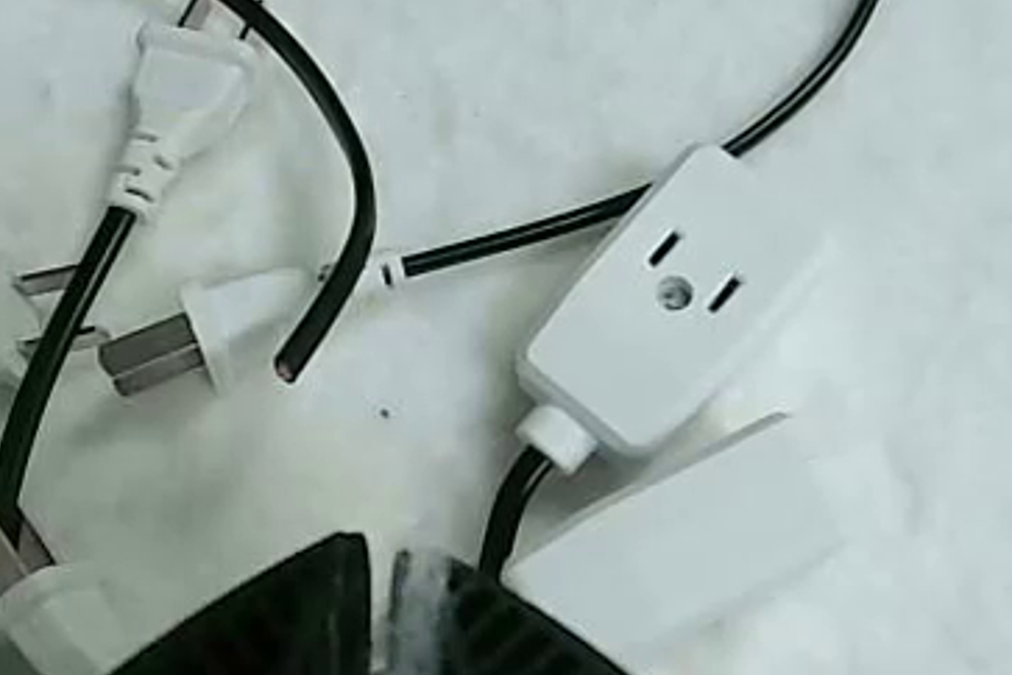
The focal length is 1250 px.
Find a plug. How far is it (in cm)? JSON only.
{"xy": [687, 285], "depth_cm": 20.5}
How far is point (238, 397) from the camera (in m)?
0.225
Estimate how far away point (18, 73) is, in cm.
25.4
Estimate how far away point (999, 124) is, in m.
0.229
